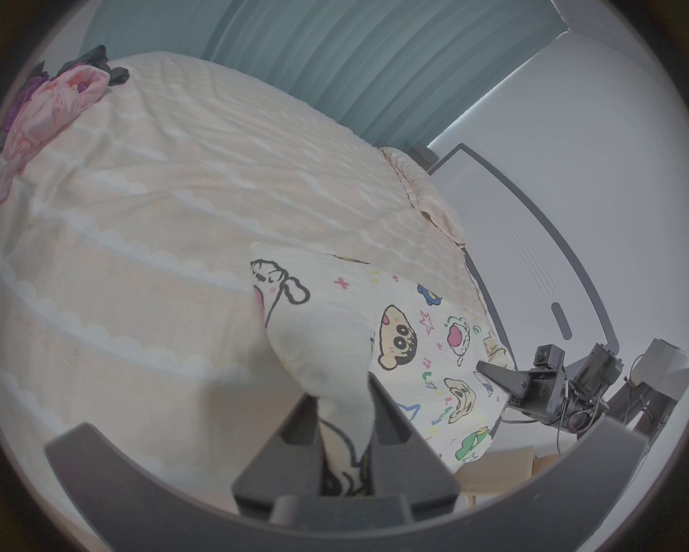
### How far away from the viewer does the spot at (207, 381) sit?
9.6 centimeters

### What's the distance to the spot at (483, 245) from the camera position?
82.0 centimeters

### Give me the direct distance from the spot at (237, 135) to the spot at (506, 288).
105.9 centimeters

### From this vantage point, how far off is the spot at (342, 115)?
109.4 centimeters

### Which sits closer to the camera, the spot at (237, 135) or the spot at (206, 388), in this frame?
the spot at (206, 388)

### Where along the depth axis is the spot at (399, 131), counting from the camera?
127.7 centimeters

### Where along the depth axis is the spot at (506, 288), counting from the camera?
67.9 centimeters

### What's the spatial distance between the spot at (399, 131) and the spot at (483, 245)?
116.4 centimeters

